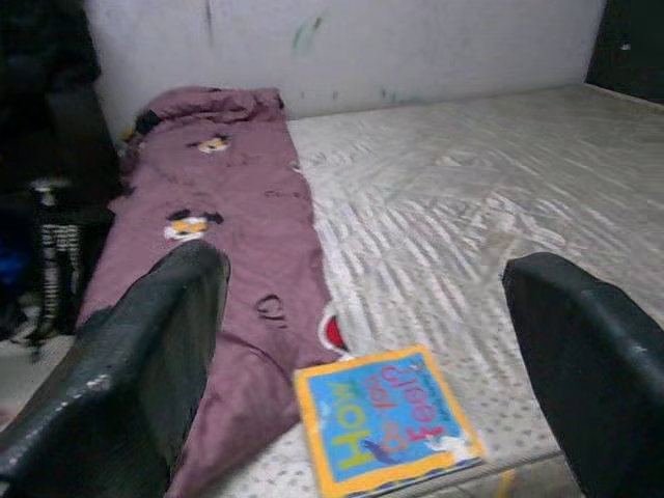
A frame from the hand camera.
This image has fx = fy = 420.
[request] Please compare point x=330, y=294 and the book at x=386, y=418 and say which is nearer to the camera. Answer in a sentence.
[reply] Between point x=330, y=294 and the book at x=386, y=418, the one that comes first in depth is the book at x=386, y=418.
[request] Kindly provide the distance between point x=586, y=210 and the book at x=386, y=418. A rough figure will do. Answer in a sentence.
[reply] A straight line from point x=586, y=210 to the book at x=386, y=418 would be 0.67 m long.
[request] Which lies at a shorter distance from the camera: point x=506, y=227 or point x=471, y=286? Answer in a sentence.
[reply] In the comparison between point x=506, y=227 and point x=471, y=286, the closer to the camera is point x=471, y=286.
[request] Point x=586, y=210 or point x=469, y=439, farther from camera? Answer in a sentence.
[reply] Between point x=586, y=210 and point x=469, y=439, the more distant from the lens is point x=586, y=210.
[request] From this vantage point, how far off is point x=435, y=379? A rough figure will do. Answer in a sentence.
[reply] In this image, the depth of point x=435, y=379 is roughly 0.54 m.
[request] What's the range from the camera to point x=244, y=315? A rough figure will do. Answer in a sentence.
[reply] The distance between the lens and point x=244, y=315 is 0.62 m.
